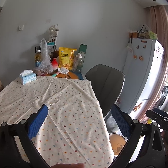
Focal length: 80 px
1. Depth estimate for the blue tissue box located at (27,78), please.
49.5 centimeters
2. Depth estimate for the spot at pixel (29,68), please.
104.1 centimeters
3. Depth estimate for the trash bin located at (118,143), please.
57.7 centimeters
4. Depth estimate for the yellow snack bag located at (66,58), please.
87.2 centimeters
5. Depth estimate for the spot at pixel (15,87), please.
41.8 centimeters
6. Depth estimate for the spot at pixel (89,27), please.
92.3 centimeters
